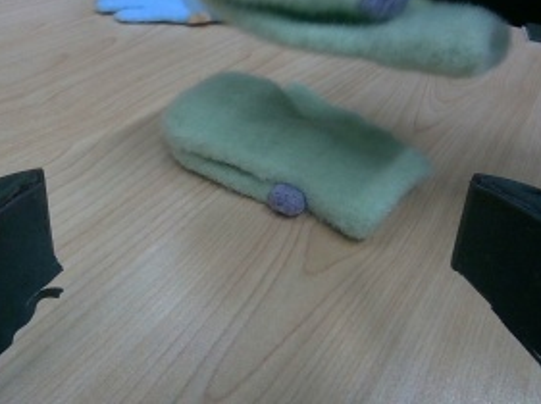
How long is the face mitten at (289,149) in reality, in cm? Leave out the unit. 10.7
